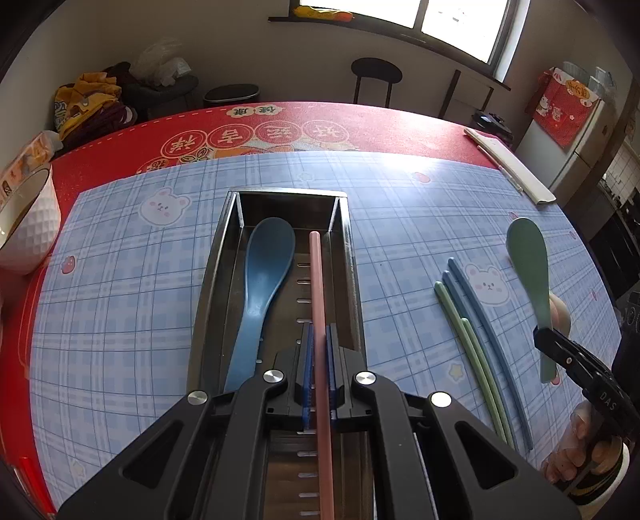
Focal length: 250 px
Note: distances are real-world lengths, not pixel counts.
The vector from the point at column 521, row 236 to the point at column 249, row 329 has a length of 219 mm.
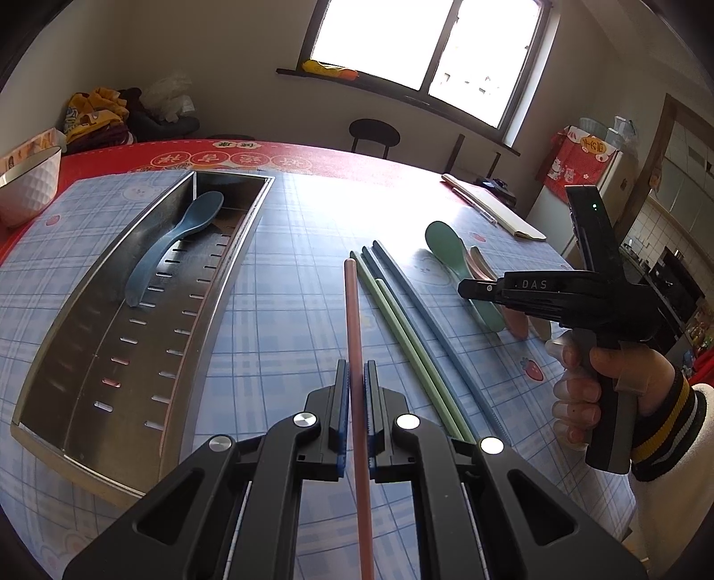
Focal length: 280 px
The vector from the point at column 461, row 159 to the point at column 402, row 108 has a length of 505 mm.
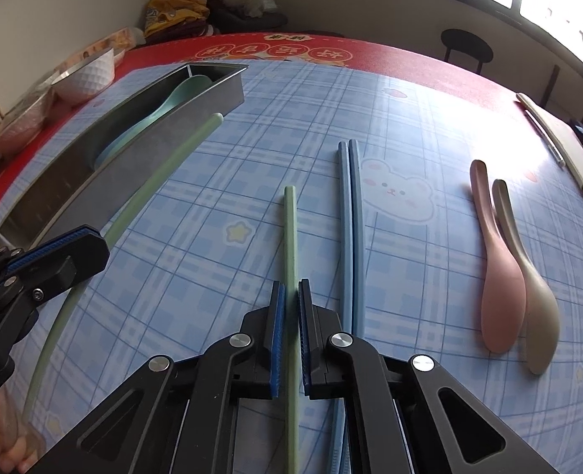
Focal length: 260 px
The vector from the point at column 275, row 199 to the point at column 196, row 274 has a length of 68 mm.
